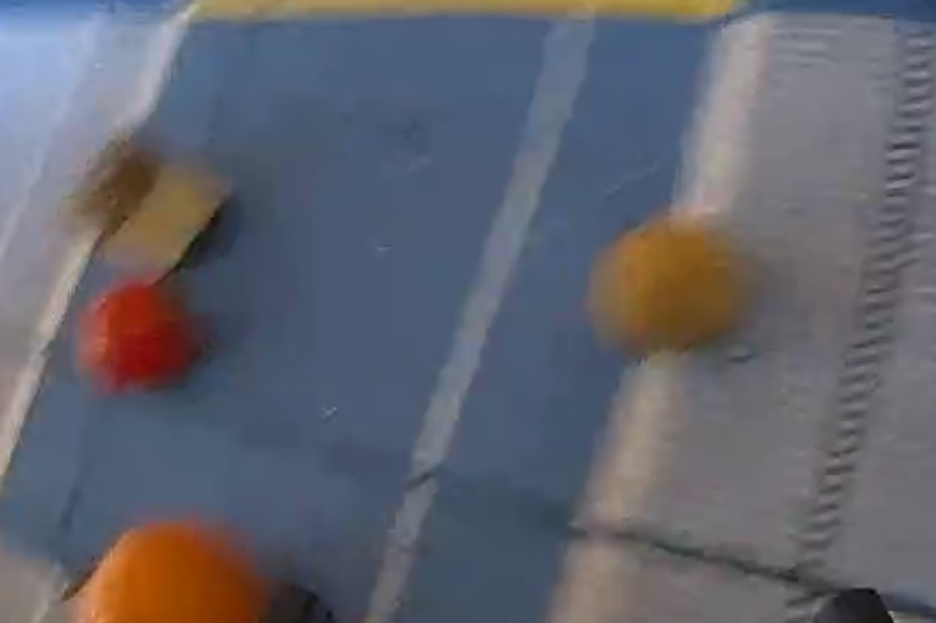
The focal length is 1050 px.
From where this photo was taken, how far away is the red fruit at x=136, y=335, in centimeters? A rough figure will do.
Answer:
22 centimeters
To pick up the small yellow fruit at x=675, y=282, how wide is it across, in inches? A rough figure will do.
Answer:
1 inch
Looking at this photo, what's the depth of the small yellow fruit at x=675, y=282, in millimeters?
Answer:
171 millimeters
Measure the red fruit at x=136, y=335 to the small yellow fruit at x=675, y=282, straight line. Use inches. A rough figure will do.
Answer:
5 inches
